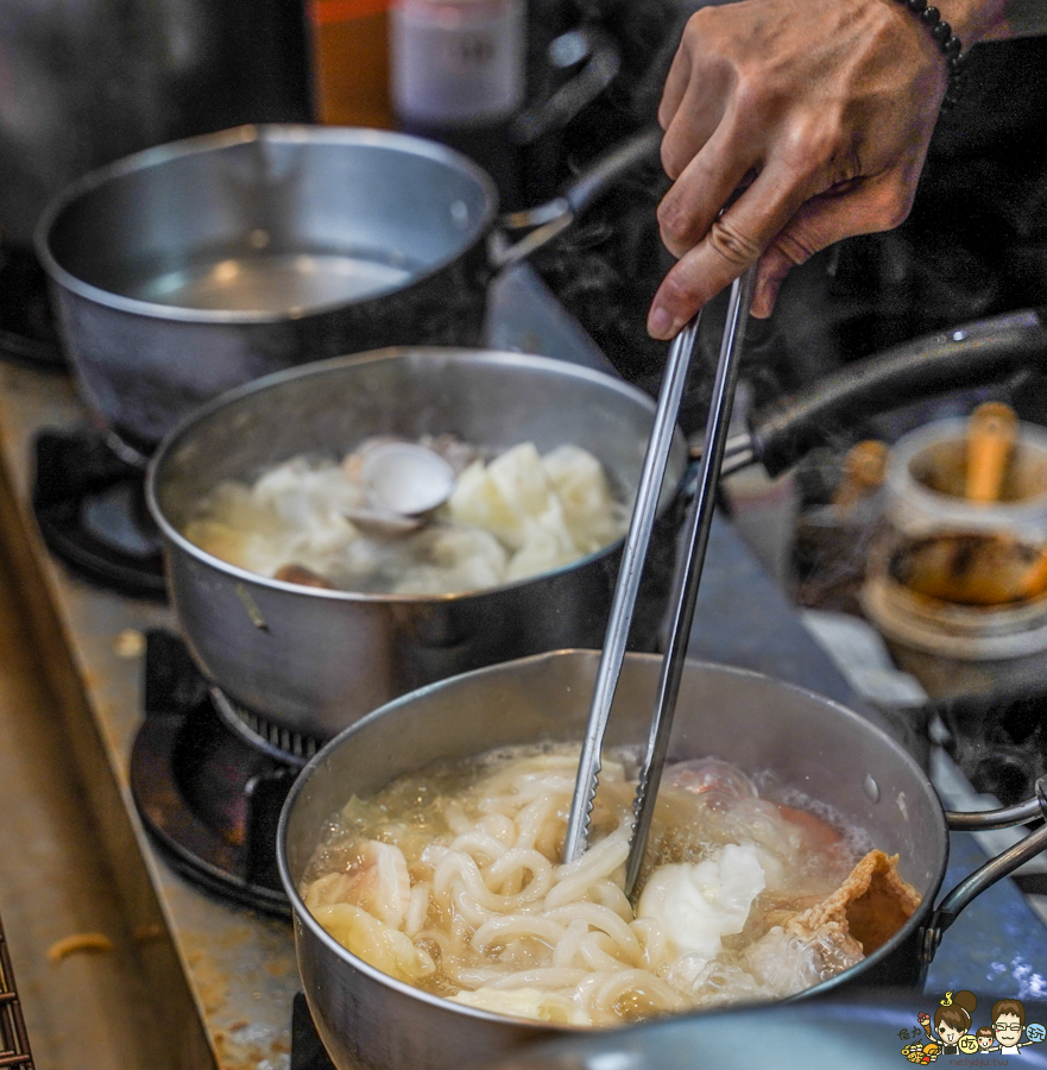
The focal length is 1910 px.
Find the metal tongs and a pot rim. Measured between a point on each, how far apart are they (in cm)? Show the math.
Metal tongs: at (682, 583), depth ≈ 56.4 cm
Pot rim: at (547, 1025), depth ≈ 47.9 cm
Offset across the image ≈ 11.6 cm
Depth offset = 56.4 - 47.9 = 8.5 cm
Total distance = √(offset across the image² + depth offset²) = √(11.6² + 8.5²) = 14.4 cm
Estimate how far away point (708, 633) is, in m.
0.82
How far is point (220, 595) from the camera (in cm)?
64.4
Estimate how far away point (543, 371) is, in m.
0.79
